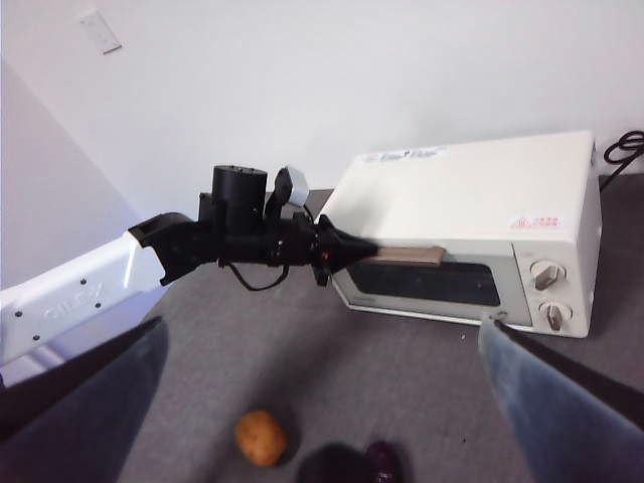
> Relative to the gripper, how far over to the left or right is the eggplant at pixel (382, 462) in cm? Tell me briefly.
Best guess: 0.9 centimeters right.
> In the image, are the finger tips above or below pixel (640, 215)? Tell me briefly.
In the image, the finger tips are below pixel (640, 215).
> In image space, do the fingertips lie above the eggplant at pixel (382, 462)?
Yes.
